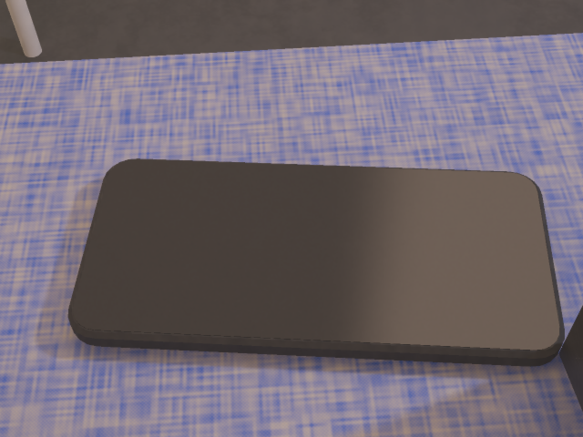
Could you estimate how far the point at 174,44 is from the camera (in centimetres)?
131.0

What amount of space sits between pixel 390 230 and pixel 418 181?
24mm

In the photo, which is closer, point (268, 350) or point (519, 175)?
point (268, 350)

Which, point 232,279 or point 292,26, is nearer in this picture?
point 232,279

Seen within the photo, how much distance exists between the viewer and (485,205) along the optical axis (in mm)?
276

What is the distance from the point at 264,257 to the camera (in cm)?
26.4

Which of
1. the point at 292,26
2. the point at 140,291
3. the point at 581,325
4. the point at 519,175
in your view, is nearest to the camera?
the point at 581,325

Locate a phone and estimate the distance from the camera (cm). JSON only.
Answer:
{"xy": [320, 263], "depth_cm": 26.2}

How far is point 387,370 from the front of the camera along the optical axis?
0.248 m

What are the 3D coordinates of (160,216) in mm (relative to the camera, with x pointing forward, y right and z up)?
(276, -44, 1)

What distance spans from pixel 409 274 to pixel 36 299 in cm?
12.1

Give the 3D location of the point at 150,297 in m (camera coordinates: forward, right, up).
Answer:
(0.256, -0.044, -0.025)

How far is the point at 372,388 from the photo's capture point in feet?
0.801

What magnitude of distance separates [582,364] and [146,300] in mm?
132

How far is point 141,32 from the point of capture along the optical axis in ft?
4.362

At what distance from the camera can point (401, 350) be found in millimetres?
244

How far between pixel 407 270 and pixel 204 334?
0.068 metres

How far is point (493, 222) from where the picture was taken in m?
0.272
